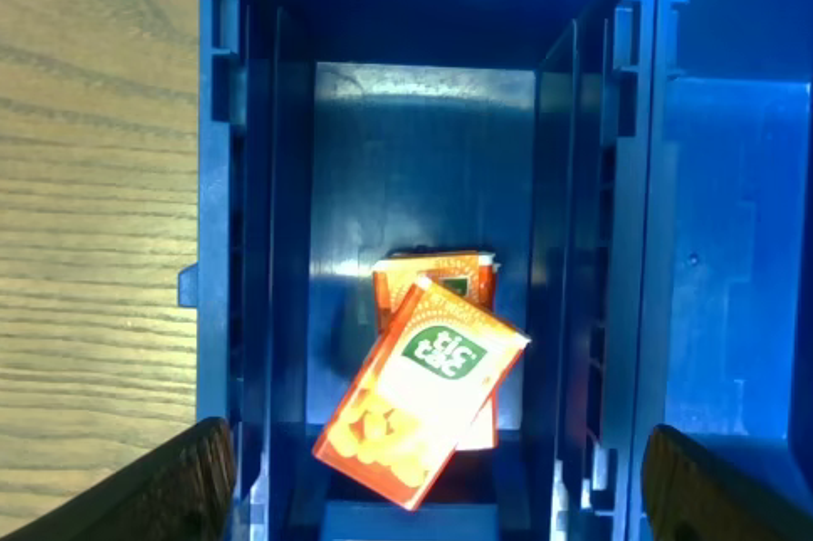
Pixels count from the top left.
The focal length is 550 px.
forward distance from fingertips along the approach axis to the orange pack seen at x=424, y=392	5.2 centimetres
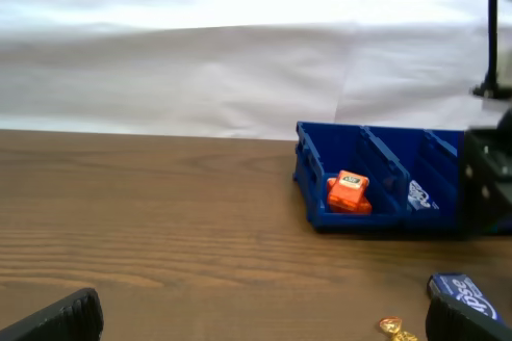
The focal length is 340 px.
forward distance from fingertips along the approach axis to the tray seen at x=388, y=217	26.4 centimetres
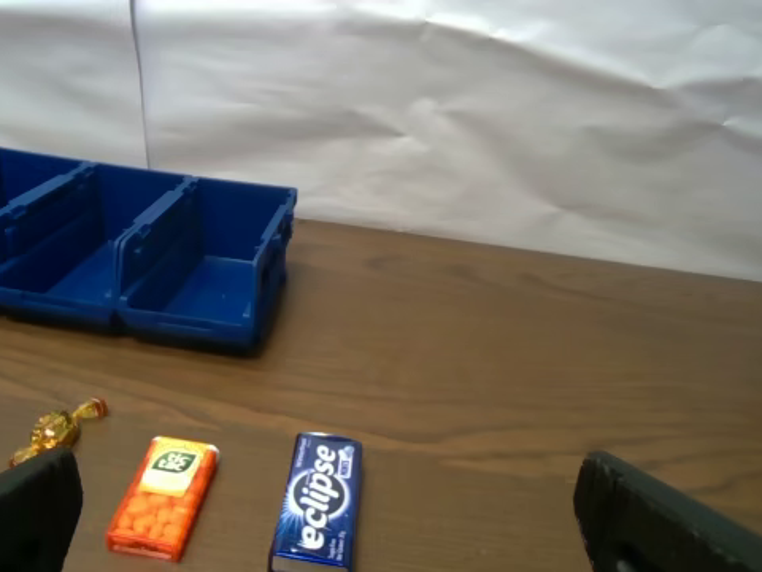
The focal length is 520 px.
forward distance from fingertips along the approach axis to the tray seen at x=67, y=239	34.1 centimetres
